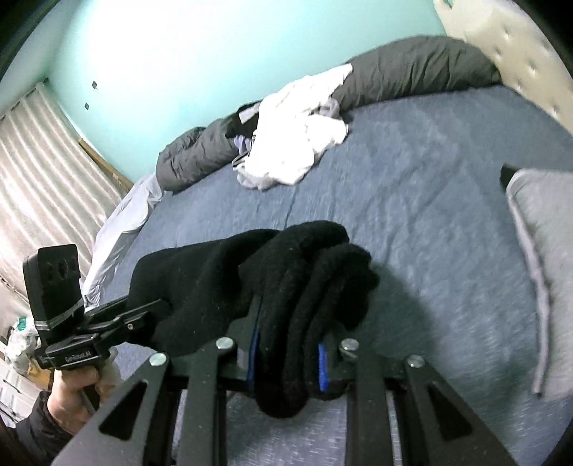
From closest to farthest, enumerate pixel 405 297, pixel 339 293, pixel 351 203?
1. pixel 339 293
2. pixel 405 297
3. pixel 351 203

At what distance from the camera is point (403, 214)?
351 millimetres

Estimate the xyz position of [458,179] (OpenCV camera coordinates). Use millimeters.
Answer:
(338, -131, 316)

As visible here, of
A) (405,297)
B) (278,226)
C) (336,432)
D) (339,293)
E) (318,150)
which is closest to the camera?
(339,293)

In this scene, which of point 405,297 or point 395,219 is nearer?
point 405,297

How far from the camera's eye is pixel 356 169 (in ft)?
1.633

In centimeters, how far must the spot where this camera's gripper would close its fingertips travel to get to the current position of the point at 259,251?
4.0

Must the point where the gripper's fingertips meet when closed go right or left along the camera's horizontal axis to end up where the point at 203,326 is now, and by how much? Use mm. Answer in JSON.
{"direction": "left", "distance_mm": 53}

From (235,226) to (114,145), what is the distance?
1.841 meters

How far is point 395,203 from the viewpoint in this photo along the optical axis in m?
0.374

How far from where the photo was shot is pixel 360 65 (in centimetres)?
58.2

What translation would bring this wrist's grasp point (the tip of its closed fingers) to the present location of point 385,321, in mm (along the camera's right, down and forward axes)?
(136, 67, 139)

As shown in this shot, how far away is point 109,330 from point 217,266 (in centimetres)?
11.2

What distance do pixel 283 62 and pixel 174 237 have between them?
3.314 ft

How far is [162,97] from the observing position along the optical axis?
3.441 feet

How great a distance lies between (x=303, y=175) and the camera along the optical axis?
59.3 cm

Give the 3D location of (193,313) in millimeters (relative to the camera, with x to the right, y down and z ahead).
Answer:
(-60, 44, 129)

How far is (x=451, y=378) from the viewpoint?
16.5 centimetres

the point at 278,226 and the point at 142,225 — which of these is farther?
the point at 142,225

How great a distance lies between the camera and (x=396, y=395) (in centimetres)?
6.0

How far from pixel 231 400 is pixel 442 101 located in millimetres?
974

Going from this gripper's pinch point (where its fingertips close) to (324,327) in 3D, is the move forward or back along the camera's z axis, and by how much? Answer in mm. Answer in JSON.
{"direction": "back", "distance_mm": 45}

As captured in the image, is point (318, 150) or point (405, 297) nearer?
point (405, 297)

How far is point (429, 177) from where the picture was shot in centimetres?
36.1

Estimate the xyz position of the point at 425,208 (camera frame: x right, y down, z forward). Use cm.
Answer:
(24.8, -6.6, 33.0)

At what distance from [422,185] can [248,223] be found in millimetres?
437

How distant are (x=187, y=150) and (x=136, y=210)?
607 millimetres
